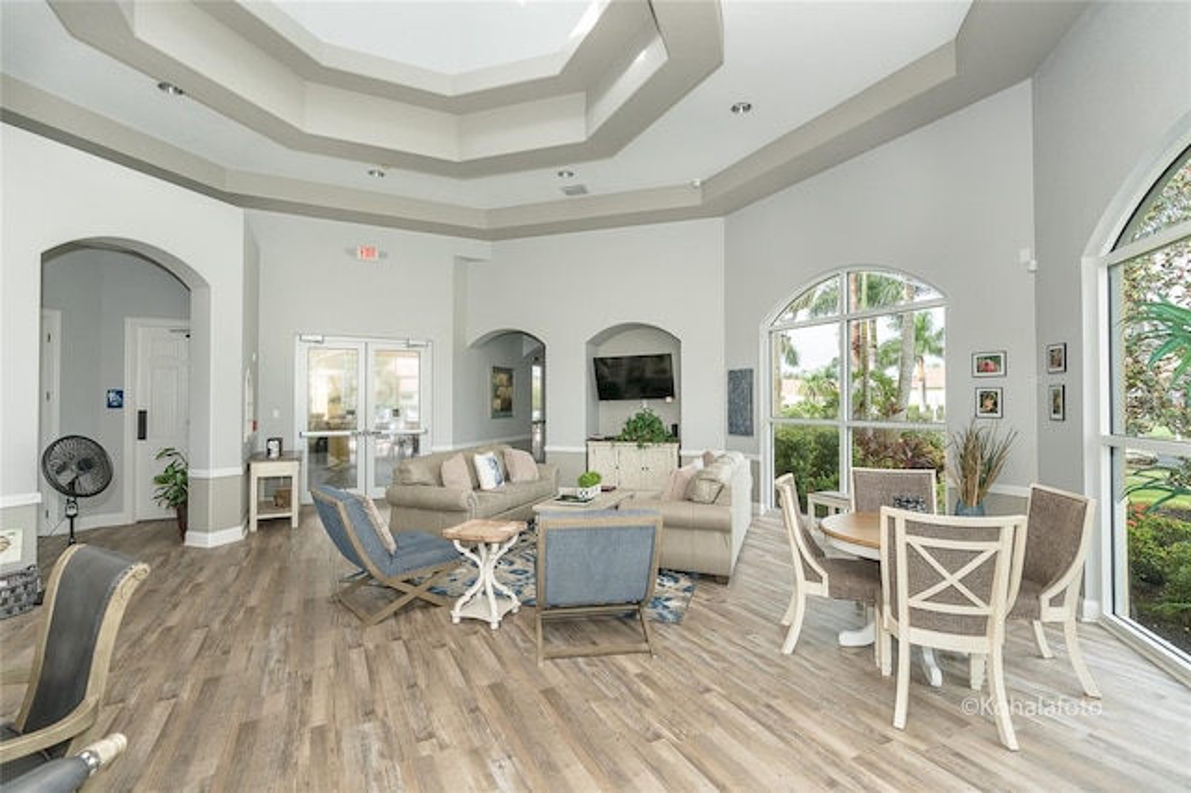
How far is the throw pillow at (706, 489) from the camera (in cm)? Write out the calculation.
Edges: (688, 488), (723, 488)
True size: about 27.5 cm
Apparent size = 723 - 688 = 35 px
Focal length: about 570 px
Depth = focal length * true size / apparent size = 570 * 27.5 / 35 = 447.9 cm
